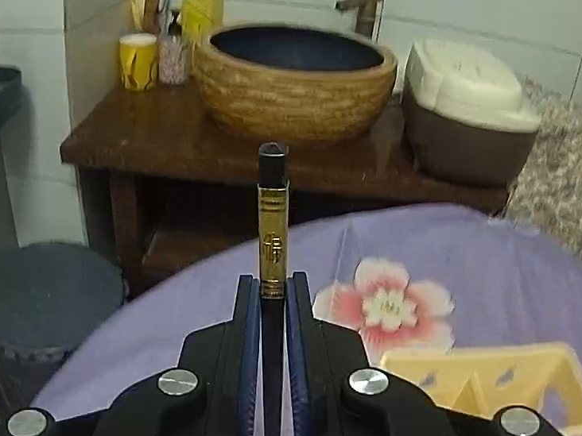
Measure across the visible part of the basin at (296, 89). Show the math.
Physical span ≈ 35.7 cm
Edges: (190, 72), (390, 96)
Span in pixels = √((390 - 190)² + (96 - 72)²) = 201 px
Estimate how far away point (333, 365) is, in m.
0.086
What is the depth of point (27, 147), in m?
0.864
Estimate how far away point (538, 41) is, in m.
1.116
